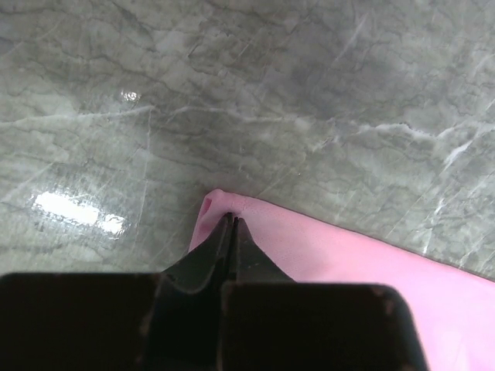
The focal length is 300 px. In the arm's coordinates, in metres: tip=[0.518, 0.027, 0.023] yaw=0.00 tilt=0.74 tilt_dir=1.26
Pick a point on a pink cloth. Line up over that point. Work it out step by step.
Pink cloth: pixel (451, 301)
Going straight down, the gripper lands at: (231, 220)
Gap right in the picture ≈ 0.152 m
Gap up in the picture ≈ -0.069 m
Picture right, in the arm's axes = (cos(yaw), sin(yaw)) = (cos(0.00), sin(0.00)) = (1.000, 0.000)
Picture up, in the arm's axes = (-sin(yaw), cos(yaw)) = (0.000, 1.000)
Move = gap right × picture right + gap up × picture up = 0.152 × (1.000, 0.000) + (-0.069) × (0.000, 1.000) = (0.152, -0.069) m
Goal = tip + move = (0.518, 0.027) + (0.152, -0.069) = (0.670, -0.042) m
Distance to move = √(0.152² + (-0.069)²) = 0.167 m
Already lined up (within 0.02 m)? 0.167 ≥ 0.02, so no
